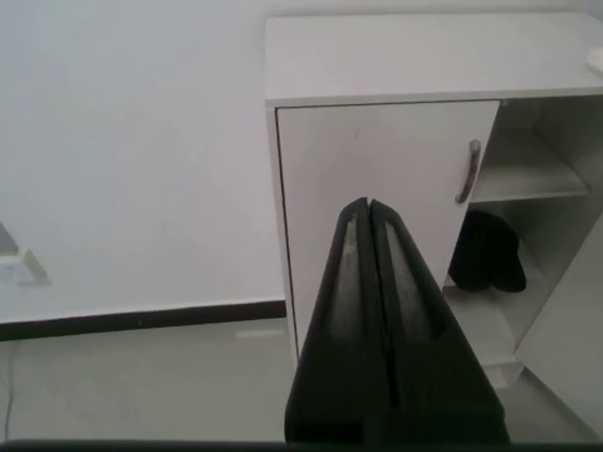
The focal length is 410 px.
Estimate the distance from the camera to the spot at pixel x=137, y=278.
Looks like 111 cm.
Need the farther of the spot at pixel x=322, y=93 and the spot at pixel x=117, y=288 from the camera.
The spot at pixel x=117, y=288, I'd say.
How far is the spot at pixel x=117, y=288 to the spot at pixel x=217, y=330?
That's roughly 30 cm.
Between the spot at pixel x=217, y=330 and the spot at pixel x=192, y=255, which is nearer the lens?
The spot at pixel x=192, y=255, by the look of it.
So how far away from us is the spot at pixel x=516, y=417 in this picture?
Estimated at 102 cm.
Please give distance of the spot at pixel x=516, y=417 from the spot at pixel x=583, y=92.
89 cm
